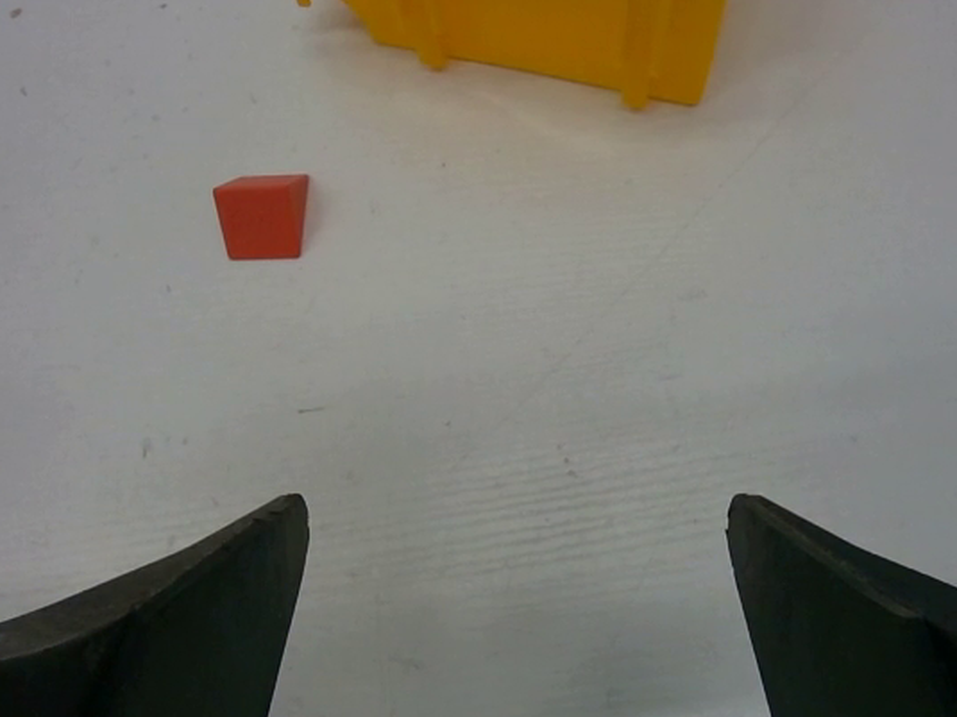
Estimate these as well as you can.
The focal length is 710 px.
Would the gripper still be short of the yellow plastic bin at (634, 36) after advancing 100 millimeters in the direction it points? True or false?
True.
Check whether the end effector's approach axis comes within 18 millimeters of the yellow plastic bin. True or false?
False.
Quick one: depth of the red block?
About 271 millimeters.
Quick one: lateral offset from the jaws to the red block?
102 millimeters left to line up with the red block.
